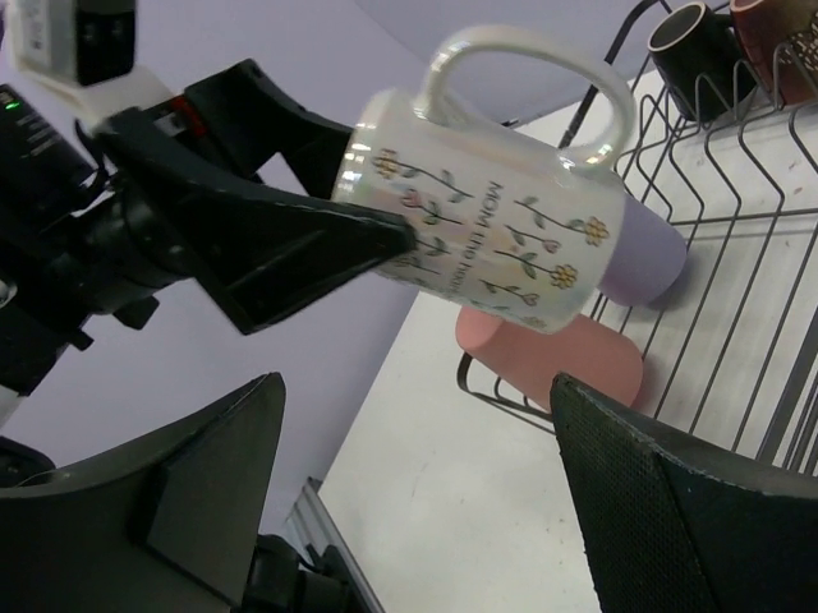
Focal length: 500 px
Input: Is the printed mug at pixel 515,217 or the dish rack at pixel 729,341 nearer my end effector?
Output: printed mug
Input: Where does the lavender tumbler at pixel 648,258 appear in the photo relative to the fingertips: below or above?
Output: Above.
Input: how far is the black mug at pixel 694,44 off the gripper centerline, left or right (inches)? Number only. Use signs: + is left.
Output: -8.9
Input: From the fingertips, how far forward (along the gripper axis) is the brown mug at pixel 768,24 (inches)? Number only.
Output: 11.5
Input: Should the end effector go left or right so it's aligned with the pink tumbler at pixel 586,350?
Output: right
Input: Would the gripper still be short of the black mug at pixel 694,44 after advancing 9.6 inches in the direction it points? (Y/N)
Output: Y.
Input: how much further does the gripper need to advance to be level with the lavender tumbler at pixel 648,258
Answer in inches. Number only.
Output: 7.7
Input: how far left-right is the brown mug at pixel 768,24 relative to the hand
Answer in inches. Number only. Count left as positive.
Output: -9.6
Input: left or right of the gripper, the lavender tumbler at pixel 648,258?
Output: right
